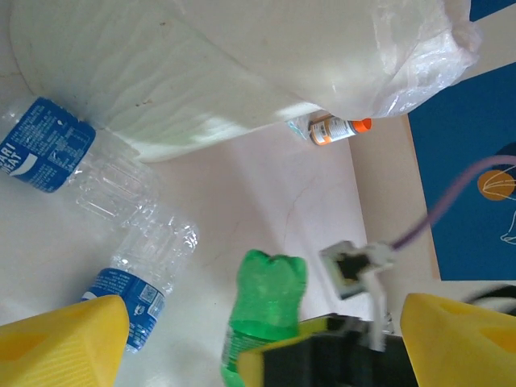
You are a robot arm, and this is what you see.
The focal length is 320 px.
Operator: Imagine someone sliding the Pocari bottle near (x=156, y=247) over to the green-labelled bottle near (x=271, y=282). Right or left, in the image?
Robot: right
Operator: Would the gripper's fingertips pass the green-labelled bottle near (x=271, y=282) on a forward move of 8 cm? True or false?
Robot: false
